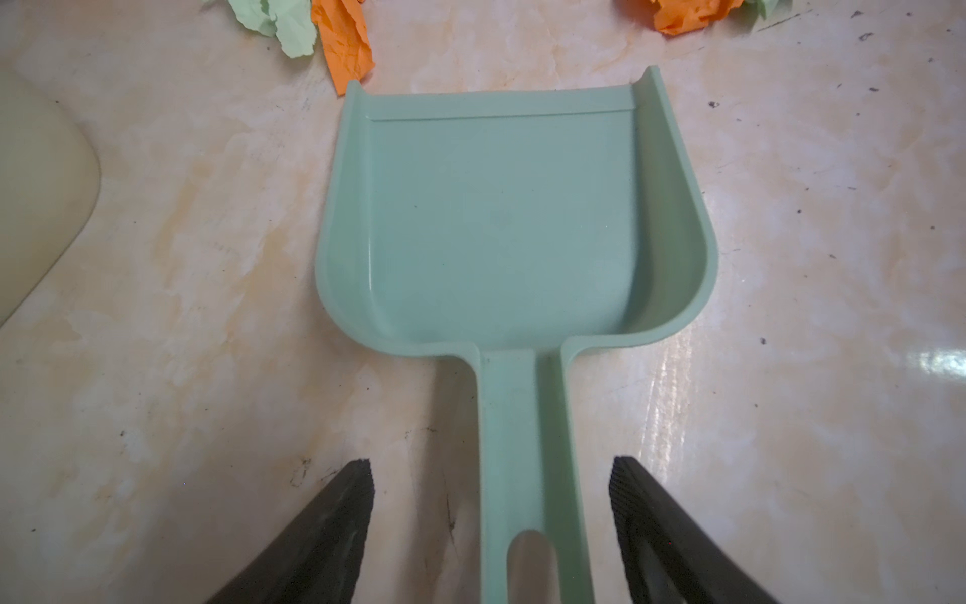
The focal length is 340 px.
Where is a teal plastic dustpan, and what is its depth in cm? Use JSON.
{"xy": [518, 237], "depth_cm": 14.9}
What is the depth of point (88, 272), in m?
0.152
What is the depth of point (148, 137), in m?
0.170
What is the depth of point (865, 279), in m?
0.139
